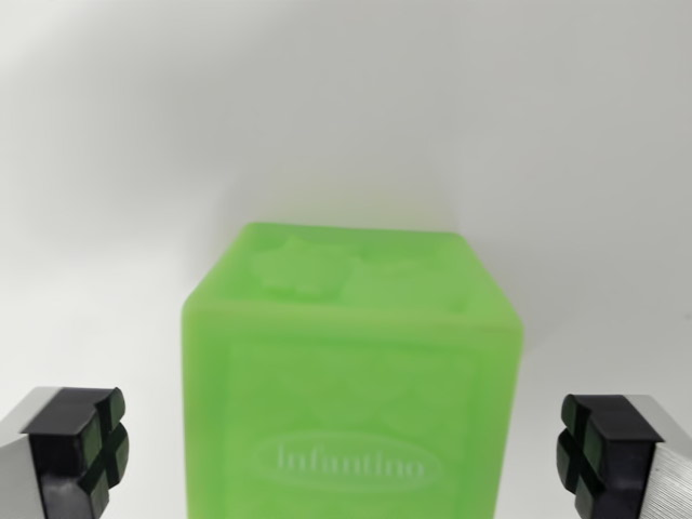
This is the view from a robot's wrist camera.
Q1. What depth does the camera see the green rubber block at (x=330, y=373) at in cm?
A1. 8.8

